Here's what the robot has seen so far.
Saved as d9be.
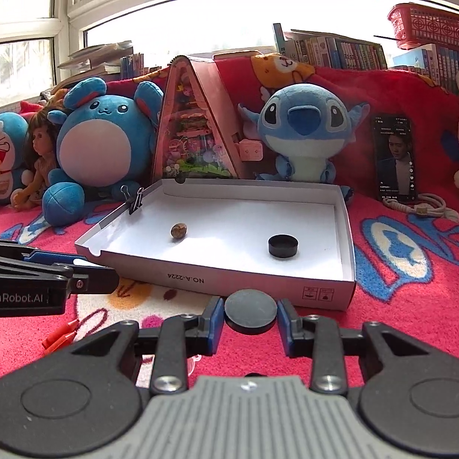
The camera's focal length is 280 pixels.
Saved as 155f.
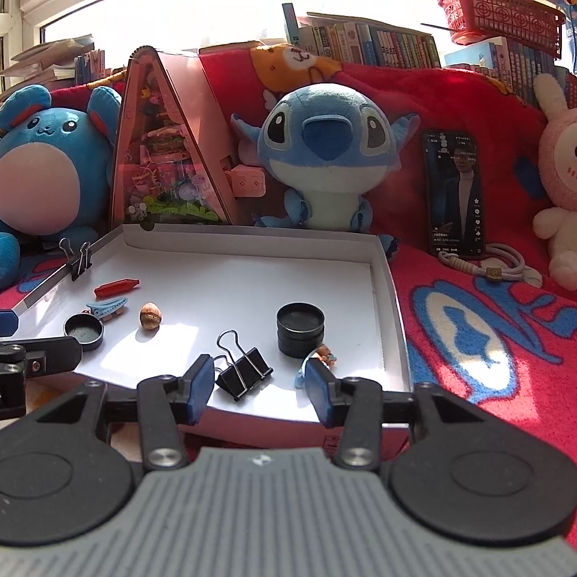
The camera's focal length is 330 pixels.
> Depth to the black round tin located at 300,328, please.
About 0.227 m
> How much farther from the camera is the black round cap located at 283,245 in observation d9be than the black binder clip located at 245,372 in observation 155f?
0.104 m
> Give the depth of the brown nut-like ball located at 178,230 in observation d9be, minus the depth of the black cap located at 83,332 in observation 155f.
0.099 m
